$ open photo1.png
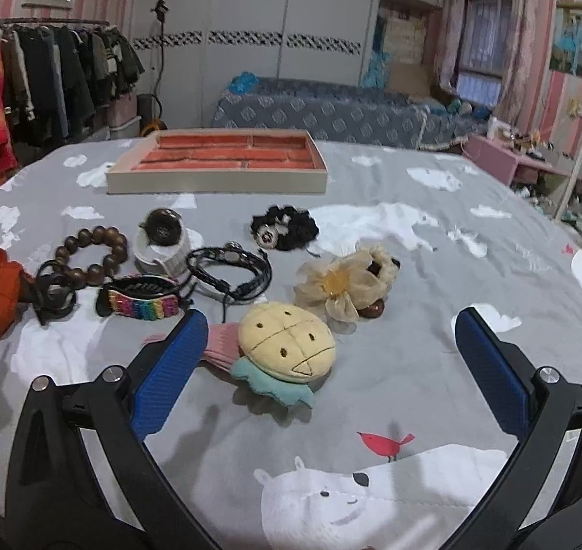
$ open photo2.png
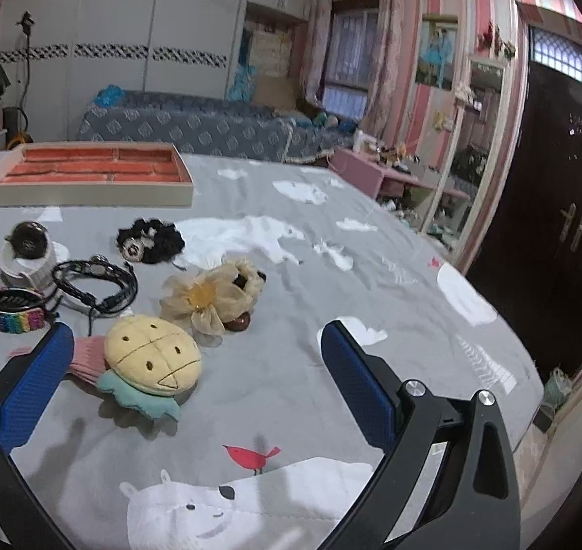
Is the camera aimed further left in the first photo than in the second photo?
yes

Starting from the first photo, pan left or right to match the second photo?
right

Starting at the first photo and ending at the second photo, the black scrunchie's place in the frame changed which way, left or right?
left

